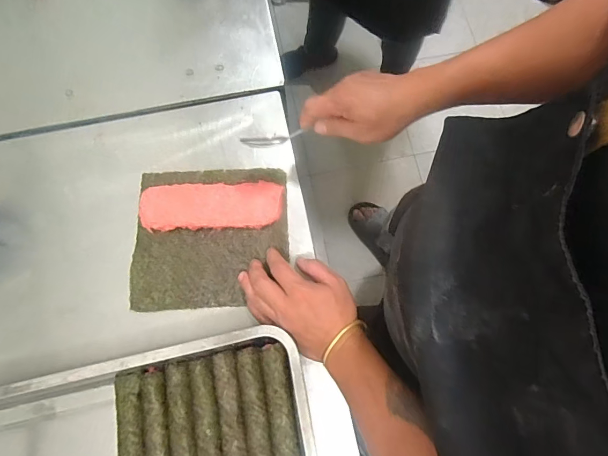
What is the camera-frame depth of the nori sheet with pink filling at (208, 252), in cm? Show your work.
Edges: (134, 243), (288, 243)
True size across the view ≈ 20.7 cm
Apparent size = 288 − 134 = 154 px
Focal length ≈ 380 px
Distance from the camera = focal length × true size ÷ apparent size = 380 × 20.7 ÷ 154 = 51.1 cm
